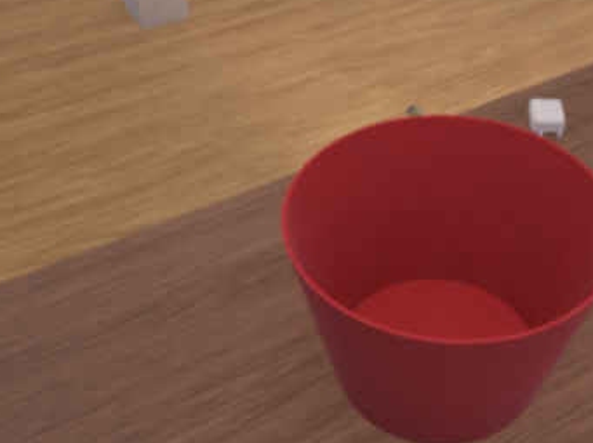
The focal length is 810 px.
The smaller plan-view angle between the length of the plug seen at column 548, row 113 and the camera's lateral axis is 84°.
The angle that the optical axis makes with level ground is 42°.
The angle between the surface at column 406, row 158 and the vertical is 11°.
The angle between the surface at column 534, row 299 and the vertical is 12°.
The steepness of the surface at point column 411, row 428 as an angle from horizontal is 78°.
